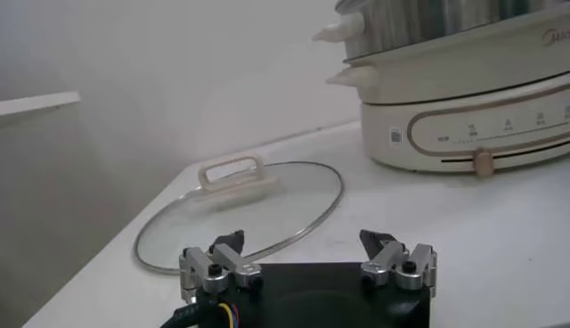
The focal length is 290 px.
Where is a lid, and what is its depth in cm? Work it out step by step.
Position in the image: (272, 200)
Edge pixels: (144, 226), (343, 190)
Size in the image = √((343 − 144)² + (226 − 190)²) = 202 px
Physical size ≈ 29.1 cm
Distance from the camera = focal length × physical size ÷ size in the image = 290 × 29.1 ÷ 202 = 41.8 cm
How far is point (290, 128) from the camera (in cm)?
73.7
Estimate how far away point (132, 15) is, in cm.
65.8
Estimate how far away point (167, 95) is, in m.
0.714
